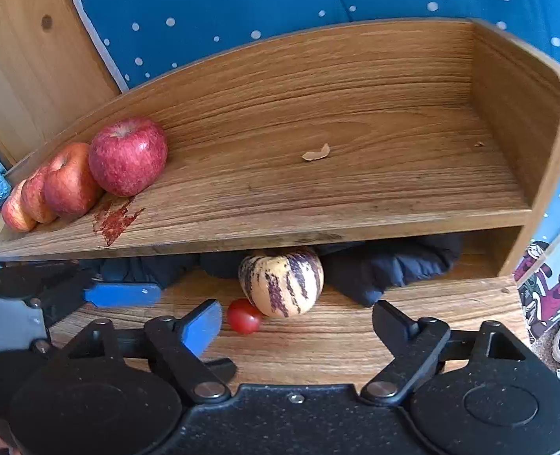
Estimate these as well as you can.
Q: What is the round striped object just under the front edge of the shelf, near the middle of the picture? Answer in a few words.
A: A cream and purple pepino melon
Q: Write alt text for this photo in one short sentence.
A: A robot gripper reaches toward a wooden shelf with red fruit on top and a striped fruit below.
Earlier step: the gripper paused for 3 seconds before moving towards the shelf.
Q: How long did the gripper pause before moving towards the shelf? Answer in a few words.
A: 3 seconds
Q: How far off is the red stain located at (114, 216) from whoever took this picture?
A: 0.215 metres.
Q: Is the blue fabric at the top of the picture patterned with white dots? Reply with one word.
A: Yes
